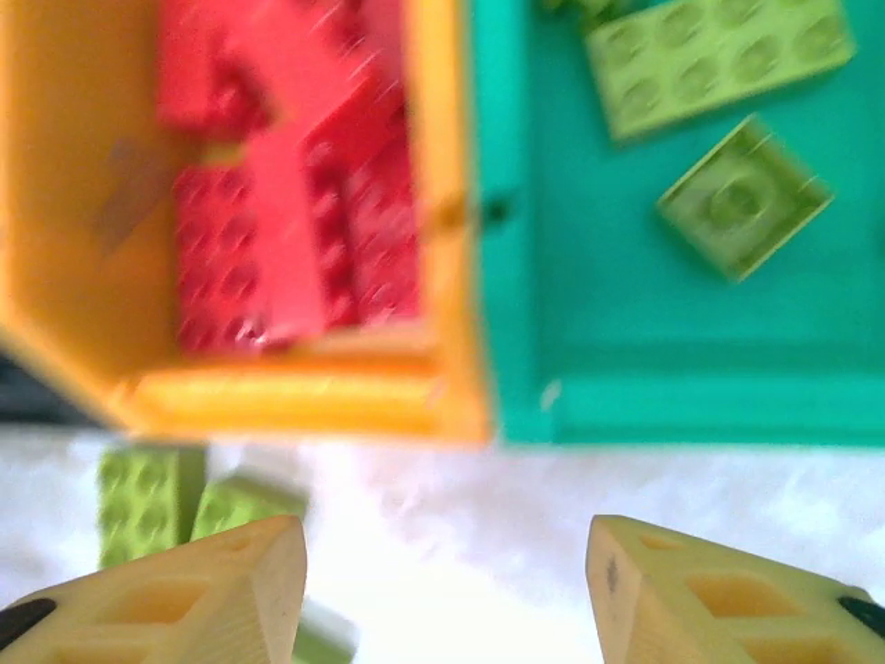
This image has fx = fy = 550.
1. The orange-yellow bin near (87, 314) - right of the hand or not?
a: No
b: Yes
a
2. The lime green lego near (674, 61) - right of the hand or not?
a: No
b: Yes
b
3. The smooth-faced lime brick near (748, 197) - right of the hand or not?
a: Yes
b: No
a
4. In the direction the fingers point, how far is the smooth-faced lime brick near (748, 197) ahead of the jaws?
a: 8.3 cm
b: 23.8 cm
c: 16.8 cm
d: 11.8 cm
a
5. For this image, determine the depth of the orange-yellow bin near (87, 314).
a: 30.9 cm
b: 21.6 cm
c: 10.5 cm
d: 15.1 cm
d
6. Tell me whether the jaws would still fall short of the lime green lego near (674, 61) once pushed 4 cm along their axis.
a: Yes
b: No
a
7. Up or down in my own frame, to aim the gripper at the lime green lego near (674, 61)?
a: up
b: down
a
